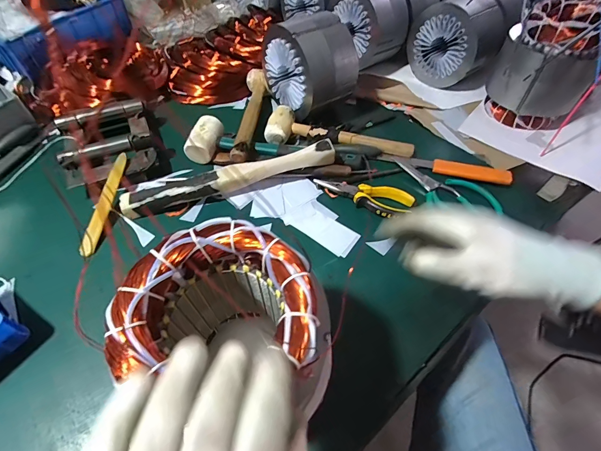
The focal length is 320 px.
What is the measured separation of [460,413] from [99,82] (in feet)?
2.739

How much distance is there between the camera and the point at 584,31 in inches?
19.43

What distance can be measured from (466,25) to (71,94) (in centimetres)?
76.4

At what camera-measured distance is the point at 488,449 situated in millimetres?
457

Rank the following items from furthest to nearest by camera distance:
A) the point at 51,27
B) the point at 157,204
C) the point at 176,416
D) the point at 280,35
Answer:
the point at 51,27 > the point at 280,35 > the point at 157,204 > the point at 176,416

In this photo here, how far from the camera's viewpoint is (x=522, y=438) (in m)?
0.477

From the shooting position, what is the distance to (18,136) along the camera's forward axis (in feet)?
1.811

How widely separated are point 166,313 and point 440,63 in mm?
734

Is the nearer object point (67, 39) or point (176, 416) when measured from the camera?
point (176, 416)

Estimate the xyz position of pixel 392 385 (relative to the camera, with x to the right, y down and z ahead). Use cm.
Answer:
(10.4, 18.1, 36.4)

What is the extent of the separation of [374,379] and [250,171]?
1.067 ft

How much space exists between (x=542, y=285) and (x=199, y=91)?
0.676m

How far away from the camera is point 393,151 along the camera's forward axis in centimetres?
54.7

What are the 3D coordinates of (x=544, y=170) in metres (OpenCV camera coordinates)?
(0.424, -0.095, 0.558)

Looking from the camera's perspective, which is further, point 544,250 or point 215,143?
point 215,143

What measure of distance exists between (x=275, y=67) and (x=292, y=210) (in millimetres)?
274

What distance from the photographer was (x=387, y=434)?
3.058 ft

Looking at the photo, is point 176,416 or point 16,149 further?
point 16,149

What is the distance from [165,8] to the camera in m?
0.846

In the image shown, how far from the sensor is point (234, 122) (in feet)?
2.075

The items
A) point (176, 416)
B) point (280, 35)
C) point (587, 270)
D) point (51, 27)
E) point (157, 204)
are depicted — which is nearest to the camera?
point (176, 416)

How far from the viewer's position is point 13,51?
2.033ft

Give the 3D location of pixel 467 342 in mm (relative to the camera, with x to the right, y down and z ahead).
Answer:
(280, 196, 539)
